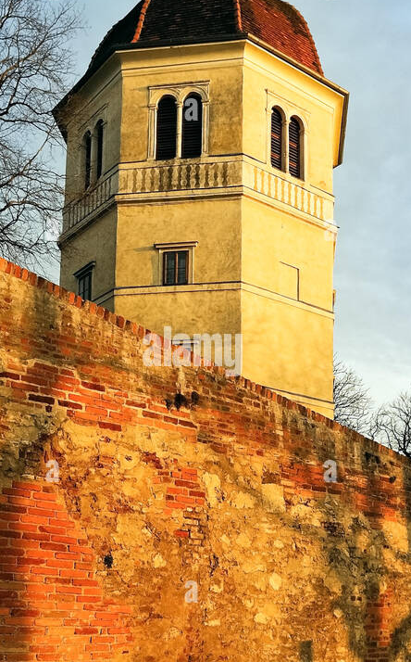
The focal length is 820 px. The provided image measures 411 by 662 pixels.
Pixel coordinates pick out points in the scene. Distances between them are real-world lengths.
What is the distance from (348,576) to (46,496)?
5.22 meters

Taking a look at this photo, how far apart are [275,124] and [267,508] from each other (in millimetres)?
17570

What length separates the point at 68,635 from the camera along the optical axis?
6.54m

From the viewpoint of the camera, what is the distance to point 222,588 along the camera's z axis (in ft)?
27.2

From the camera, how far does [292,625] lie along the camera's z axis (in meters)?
9.22

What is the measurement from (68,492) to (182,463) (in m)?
1.60

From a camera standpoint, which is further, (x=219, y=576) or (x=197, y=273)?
(x=197, y=273)

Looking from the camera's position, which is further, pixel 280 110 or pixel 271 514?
pixel 280 110

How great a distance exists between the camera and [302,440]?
999 cm

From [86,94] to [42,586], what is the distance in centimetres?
2226

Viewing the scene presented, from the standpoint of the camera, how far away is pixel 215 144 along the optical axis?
23.6 metres

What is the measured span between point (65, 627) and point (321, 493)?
449 cm

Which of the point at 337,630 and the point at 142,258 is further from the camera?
the point at 142,258

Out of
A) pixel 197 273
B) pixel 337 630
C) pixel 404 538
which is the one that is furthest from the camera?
pixel 197 273

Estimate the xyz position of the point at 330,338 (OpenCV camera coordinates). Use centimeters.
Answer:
(373, 25, 2452)

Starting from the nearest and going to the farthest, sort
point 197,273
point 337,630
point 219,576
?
point 219,576, point 337,630, point 197,273

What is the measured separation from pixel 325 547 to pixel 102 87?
19.1m

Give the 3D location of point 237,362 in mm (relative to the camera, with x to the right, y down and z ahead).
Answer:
(868, 880, 22172)

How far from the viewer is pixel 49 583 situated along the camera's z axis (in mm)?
6477

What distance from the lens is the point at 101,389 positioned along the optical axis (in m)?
7.38

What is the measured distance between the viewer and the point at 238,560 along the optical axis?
856 cm

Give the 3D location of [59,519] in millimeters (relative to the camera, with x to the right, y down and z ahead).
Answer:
(-1214, 1569, 6672)

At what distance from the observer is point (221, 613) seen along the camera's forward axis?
8.22 metres
